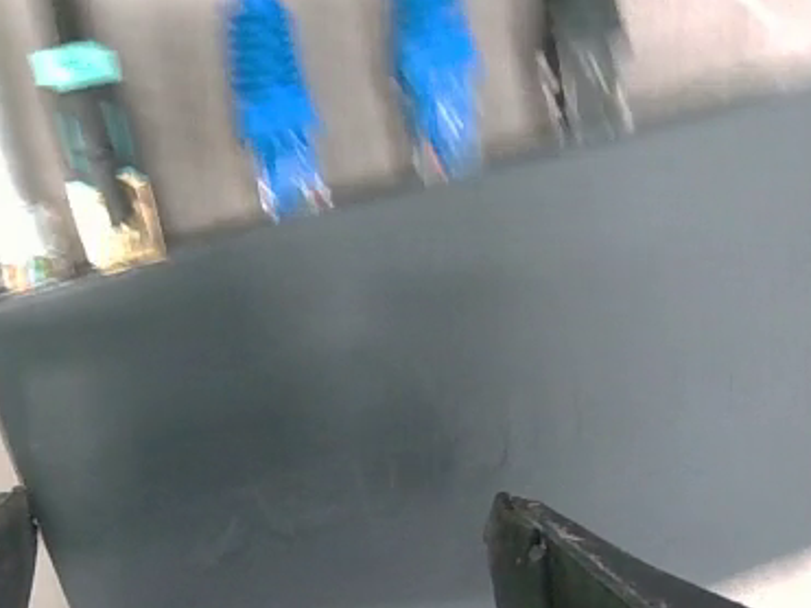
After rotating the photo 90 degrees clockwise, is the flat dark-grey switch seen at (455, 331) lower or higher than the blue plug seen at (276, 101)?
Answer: Lower.
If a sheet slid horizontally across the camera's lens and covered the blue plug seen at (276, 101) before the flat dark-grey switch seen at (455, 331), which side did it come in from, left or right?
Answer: Left.
